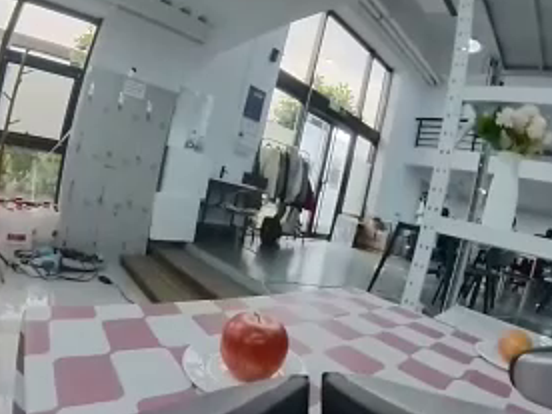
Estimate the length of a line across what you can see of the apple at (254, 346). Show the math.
Real size ≈ 7.7 cm
Opposite edges: (221, 346), (289, 346)
Size in pixels = 289 − 221 = 68 px
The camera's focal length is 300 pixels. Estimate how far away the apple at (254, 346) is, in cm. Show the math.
Distance from the camera = focal length × real size ÷ size in pixels = 300 × 7.7 ÷ 68 = 34.0 cm
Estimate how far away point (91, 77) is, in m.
2.109
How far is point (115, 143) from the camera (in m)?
2.415
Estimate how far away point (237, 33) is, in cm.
286.2
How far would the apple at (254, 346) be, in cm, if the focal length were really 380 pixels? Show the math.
Distance from the camera = focal length × real size ÷ size in pixels = 380 × 7.7 ÷ 68 = 43.0 cm
